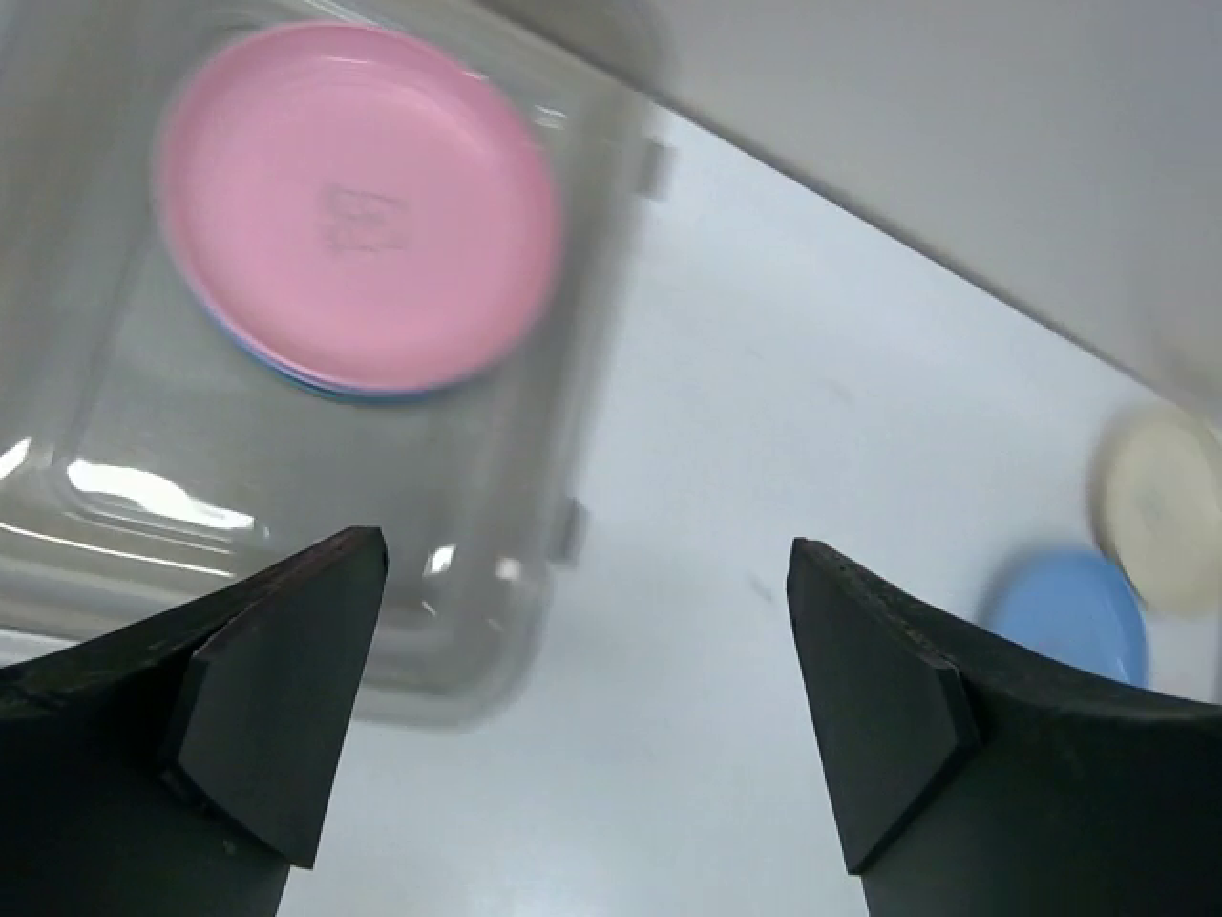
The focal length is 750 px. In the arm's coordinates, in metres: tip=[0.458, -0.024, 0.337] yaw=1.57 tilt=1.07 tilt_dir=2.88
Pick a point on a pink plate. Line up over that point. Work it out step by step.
Pink plate: at (358, 205)
Going straight down, the gripper lands at: (378, 556)
Gap right in the picture ≈ -0.026 m
Gap up in the picture ≈ 0.185 m
Picture right, in the arm's axes = (cos(yaw), sin(yaw)) = (cos(1.57), sin(1.57)) = (0.001, 1.000)
Picture up, in the arm's axes = (-sin(yaw), cos(yaw)) = (-1.000, 0.001)
Move = gap right × picture right + gap up × picture up = -0.026 × (0.001, 1.000) + 0.185 × (-1.000, 0.001) = (-0.185, -0.026) m
Goal = tip + move = (0.458, -0.024) + (-0.185, -0.026) = (0.273, -0.050) m
Distance to move = √((-0.185)² + (-0.026)²) = 0.187 m
Lined up to begin with (within 0.02 m)? 0.187 ≥ 0.02, so no
